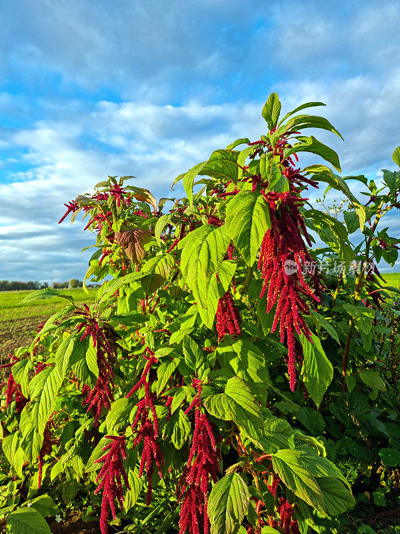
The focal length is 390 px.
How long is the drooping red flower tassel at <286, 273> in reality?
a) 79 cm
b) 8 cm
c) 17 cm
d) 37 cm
d
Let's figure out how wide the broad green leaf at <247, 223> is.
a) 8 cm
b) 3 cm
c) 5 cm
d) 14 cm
a
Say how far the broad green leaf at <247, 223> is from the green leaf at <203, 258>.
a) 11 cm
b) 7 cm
a
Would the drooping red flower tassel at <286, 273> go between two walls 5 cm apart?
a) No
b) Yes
a
